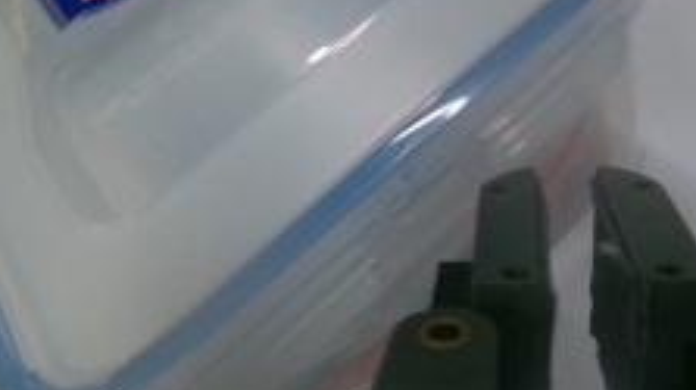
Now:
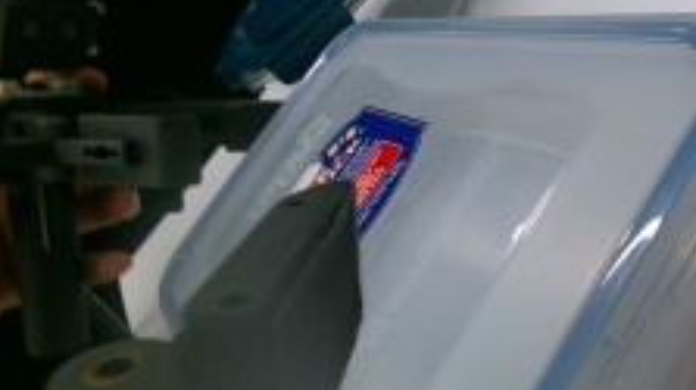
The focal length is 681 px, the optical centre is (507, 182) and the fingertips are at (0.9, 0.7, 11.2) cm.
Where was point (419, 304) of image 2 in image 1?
[197, 82]
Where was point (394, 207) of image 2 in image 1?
out of view
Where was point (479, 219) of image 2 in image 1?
[286, 20]
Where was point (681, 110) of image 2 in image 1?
out of view
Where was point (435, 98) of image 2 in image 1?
out of view
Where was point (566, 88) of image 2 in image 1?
out of view
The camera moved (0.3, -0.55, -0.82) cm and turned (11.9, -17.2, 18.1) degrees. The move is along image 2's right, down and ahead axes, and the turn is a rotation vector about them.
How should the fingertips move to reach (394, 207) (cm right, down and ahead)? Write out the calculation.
Same point in image 1: out of view, so can't triangulate
Depth ≈ 16.5 cm
Right of the camera = (x − centre x) × depth ÷ focal length = (394 − 507) × 16.5 ÷ 681 = -2.7 cm
Down from the camera = (y − centre y) × depth ÷ focal length = (207 − 182) × 16.5 ÷ 681 = 0.6 cm
From the fingertips = (right, down, depth) − fingertips = (-2.7, 0.6, 16.5) − (0.9, 0.7, 11.2) = (-3.6, -0.1, 5.3) cm
If I closed now, would that point be between the fingertips? no
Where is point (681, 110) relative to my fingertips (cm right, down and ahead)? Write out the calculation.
Same point in image 1: out of view, so can't triangulate
Depth ≈ 11.9 cm
Right of the camera = (x − centre x) × depth ÷ focal length = (681 − 507) × 11.9 ÷ 681 = 3.0 cm
Down from the camera = (y − centre y) × depth ÷ focal length = (110 − 182) × 11.9 ÷ 681 = -1.3 cm
From the fingertips = (right, down, depth) − fingertips = (3.0, -1.3, 11.9) − (0.9, 0.7, 11.2) = (2.1, -2.0, 0.7) cm
If I closed now, would that point be between the fingertips? maybe
